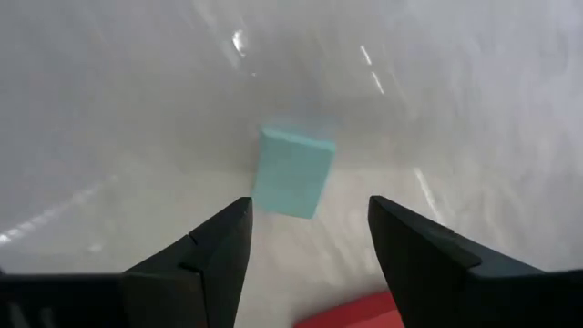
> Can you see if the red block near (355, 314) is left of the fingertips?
Nope.
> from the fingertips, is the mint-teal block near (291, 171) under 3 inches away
Yep.
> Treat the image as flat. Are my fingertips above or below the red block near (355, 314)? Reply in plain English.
The fingertips appear above the red block near (355, 314) in the image.
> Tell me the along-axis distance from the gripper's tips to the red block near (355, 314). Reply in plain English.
For the fingertips to be even with the red block near (355, 314), the arm must advance 0.7 inches.
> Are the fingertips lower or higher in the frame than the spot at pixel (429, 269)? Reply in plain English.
The fingertips are higher in the frame.
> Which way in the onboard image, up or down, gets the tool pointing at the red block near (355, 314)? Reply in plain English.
In the gripper's camera frame, the direction toward the red block near (355, 314) is down.
